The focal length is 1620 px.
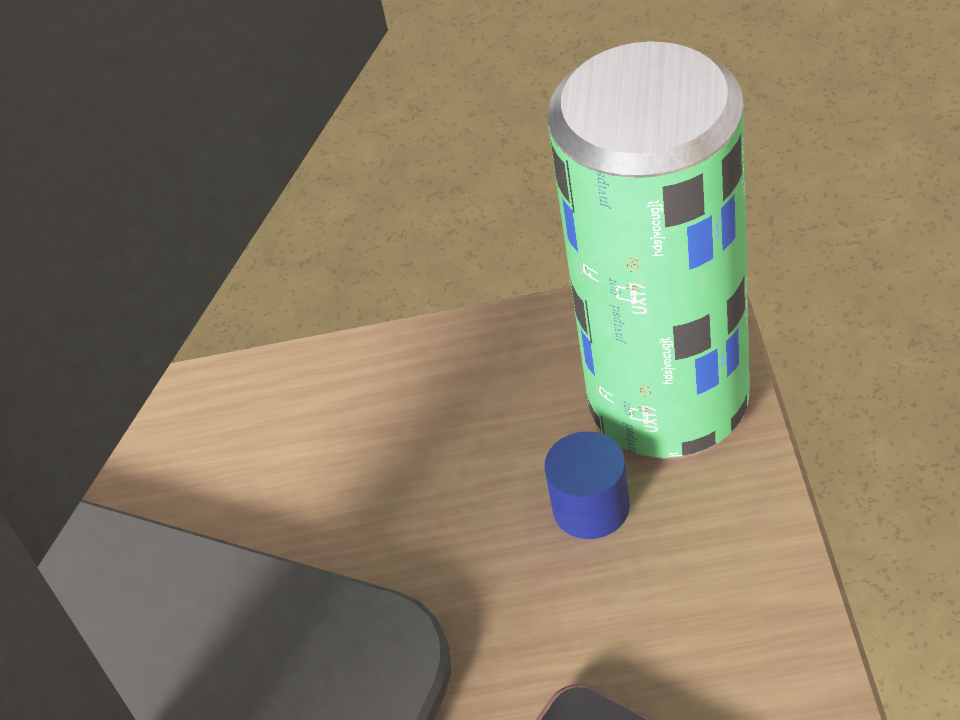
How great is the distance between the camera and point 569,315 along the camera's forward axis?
0.569 metres

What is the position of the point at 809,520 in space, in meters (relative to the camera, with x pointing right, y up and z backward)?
(0.102, -0.050, -0.501)

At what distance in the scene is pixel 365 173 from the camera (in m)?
1.978

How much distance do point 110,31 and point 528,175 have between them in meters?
1.556

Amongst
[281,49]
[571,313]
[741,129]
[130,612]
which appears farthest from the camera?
[571,313]

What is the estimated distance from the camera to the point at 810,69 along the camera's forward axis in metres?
1.985

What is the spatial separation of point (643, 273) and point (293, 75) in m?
0.121

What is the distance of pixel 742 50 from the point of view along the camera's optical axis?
2025 mm

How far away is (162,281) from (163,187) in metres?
0.026

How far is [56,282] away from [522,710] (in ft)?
0.609

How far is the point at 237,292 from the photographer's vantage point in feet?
6.163

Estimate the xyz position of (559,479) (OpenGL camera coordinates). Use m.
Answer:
(0.024, -0.037, -0.496)

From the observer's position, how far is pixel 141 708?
480 mm

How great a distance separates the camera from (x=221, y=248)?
18.25 inches

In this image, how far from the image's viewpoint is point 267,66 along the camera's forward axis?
466mm

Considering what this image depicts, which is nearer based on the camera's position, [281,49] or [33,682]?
[33,682]

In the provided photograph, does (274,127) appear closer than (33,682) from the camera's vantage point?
No
